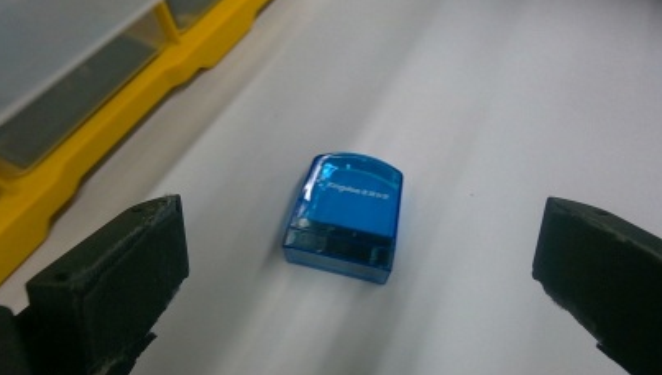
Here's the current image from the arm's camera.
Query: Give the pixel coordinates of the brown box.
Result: This photo doesn't show any brown box.
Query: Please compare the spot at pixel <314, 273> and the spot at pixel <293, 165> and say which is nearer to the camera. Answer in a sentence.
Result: In the depth comparison of the spot at pixel <314, 273> and the spot at pixel <293, 165>, the closer one is the spot at pixel <314, 273>.
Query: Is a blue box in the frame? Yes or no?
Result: Yes
